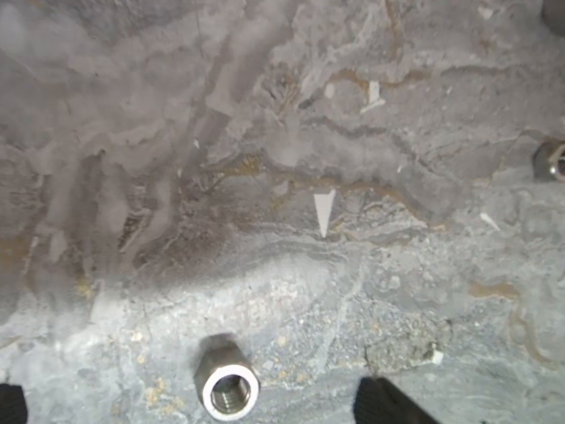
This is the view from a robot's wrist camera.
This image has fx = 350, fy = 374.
lens-to-spot at (432,364) distance	0.197m
est. distance the spot at (260,158) to the spot at (536,359)	0.178m
the spot at (536,359) distance to camera	0.223m
the spot at (260,158) camera depth	0.143m
